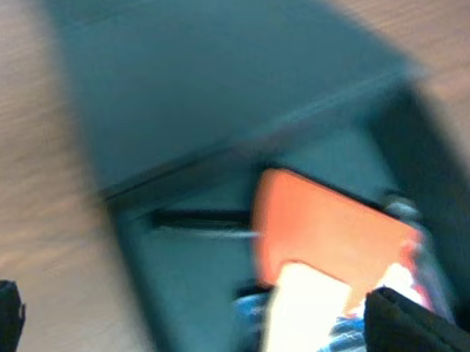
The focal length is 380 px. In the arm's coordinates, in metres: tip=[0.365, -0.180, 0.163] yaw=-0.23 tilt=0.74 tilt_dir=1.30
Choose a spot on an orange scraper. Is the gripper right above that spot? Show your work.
Orange scraper: pixel (329, 244)
Going straight down, the gripper lands at: (183, 290)
Error right in the picture ≈ 0.090 m
Error up in the picture ≈ 0.029 m
Picture right, in the arm's axes = (cos(yaw), sin(yaw)) = (cos(-0.23), sin(-0.23)) = (0.974, -0.228)
Picture up, in the arm's axes = (-sin(yaw), cos(yaw)) = (0.228, 0.974)
Move = error right * picture right + error up * picture up = 0.090 * (0.974, -0.228) + 0.029 * (0.228, 0.974) = (0.094, 0.008) m
Goal = tip + move = (0.365, -0.180) + (0.094, 0.008) = (0.459, -0.172) m
Length of the move = sqrt(0.094^2 + 0.008^2) = 0.094 m
Lined up (within 0.02 m)? 0.094 >= 0.02, so no
